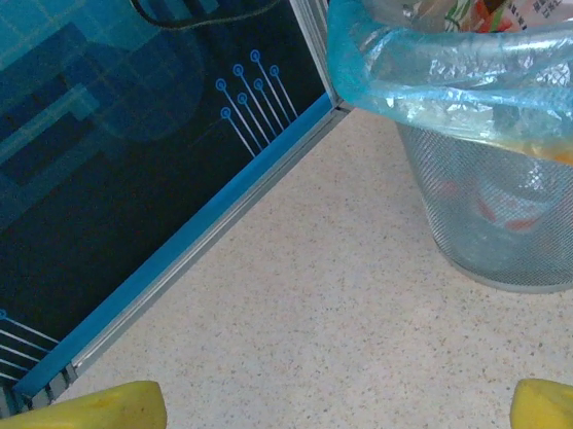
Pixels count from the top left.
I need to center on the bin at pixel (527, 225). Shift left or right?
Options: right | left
right
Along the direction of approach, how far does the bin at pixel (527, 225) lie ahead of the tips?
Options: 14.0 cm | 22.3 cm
22.3 cm
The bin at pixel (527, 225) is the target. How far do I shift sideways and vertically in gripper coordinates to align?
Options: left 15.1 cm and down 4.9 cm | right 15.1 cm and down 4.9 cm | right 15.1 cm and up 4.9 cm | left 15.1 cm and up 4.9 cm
right 15.1 cm and down 4.9 cm
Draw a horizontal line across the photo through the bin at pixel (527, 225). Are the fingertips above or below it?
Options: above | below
below
